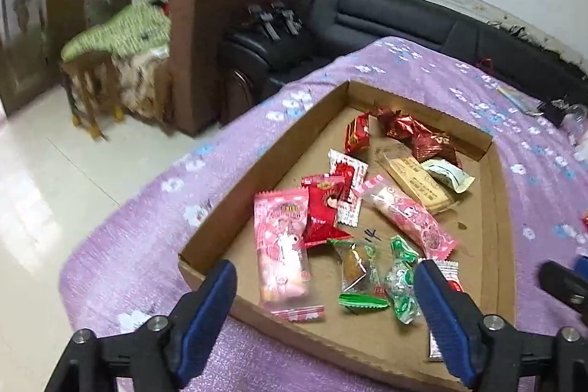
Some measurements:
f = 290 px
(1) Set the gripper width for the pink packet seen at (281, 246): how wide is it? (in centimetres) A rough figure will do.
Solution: 3 cm
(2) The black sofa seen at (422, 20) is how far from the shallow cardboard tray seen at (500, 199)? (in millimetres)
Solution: 1449 mm
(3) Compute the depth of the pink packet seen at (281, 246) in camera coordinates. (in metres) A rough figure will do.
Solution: 0.18 m
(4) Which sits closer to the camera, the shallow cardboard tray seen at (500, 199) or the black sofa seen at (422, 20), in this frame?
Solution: The shallow cardboard tray
